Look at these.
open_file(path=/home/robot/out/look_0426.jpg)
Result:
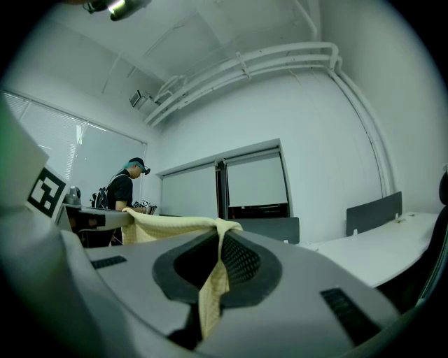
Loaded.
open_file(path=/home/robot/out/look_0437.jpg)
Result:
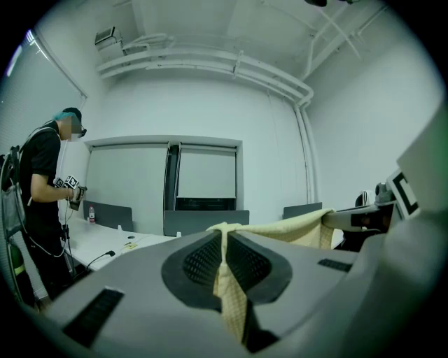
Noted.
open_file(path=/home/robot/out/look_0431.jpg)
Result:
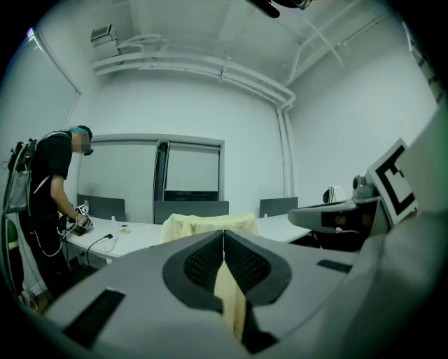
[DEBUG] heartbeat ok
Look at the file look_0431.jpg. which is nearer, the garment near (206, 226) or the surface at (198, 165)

garment near (206, 226)

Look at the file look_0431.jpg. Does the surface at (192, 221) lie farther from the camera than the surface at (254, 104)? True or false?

false

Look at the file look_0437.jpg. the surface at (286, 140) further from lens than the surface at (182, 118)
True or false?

true

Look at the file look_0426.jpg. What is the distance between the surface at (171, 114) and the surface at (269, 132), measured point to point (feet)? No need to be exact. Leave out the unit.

7

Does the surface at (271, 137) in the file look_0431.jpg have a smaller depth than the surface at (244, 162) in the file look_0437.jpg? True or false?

false

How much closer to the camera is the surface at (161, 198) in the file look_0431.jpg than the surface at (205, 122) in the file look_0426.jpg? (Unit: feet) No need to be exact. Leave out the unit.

1

